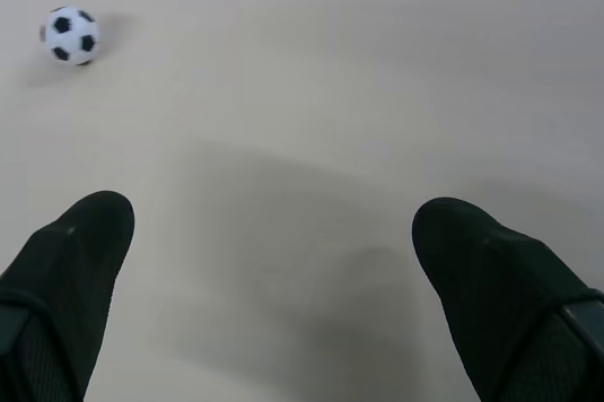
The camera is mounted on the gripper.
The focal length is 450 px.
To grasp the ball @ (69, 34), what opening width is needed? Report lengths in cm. Around 2.4 cm
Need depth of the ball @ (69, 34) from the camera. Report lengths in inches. Around 7.5 in
